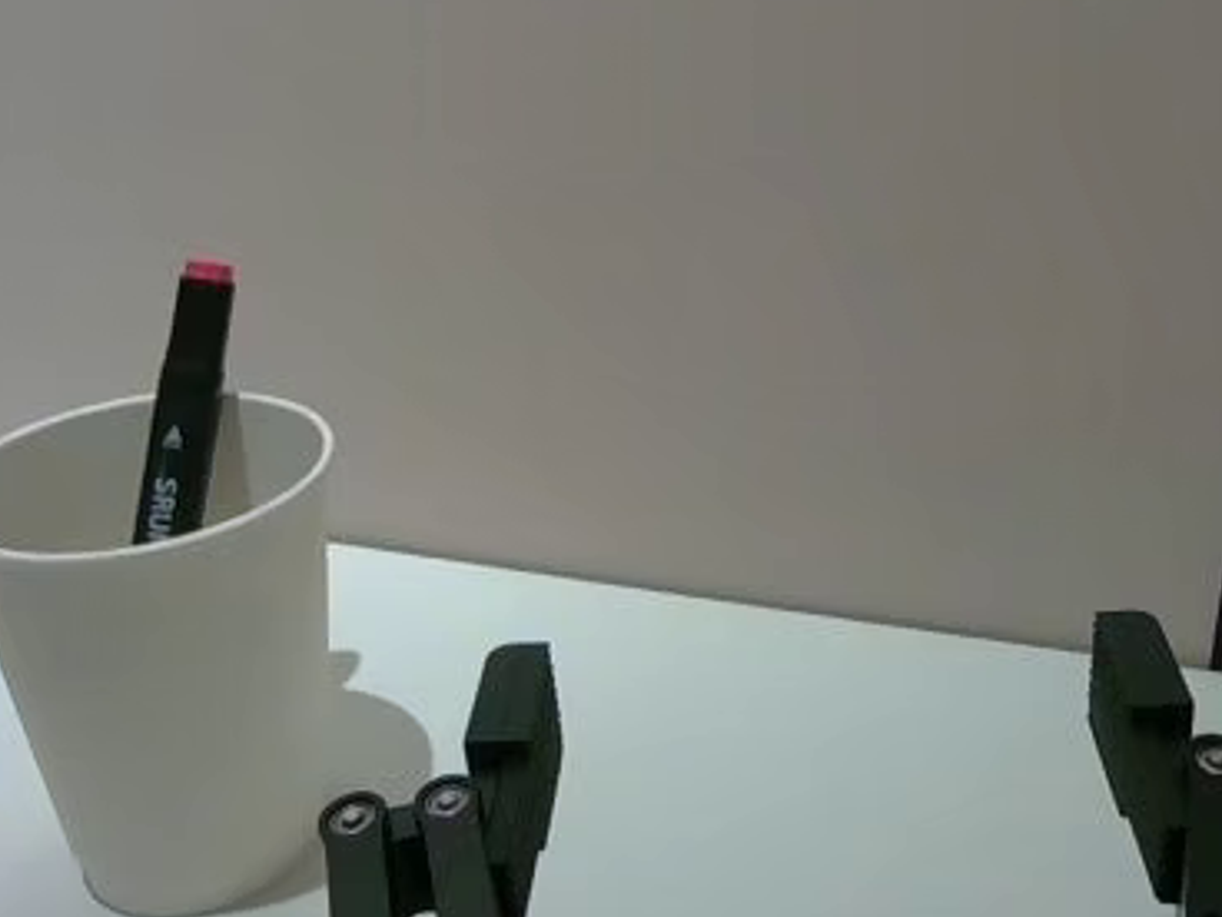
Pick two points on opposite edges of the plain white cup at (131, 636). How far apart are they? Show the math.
True size ≈ 13.0 cm
Edge pixels: (131, 400), (131, 912)
Apparent size = 912 - 400 = 512 px
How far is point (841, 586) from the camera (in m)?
0.453
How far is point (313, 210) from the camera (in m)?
0.451
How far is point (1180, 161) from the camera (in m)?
0.374
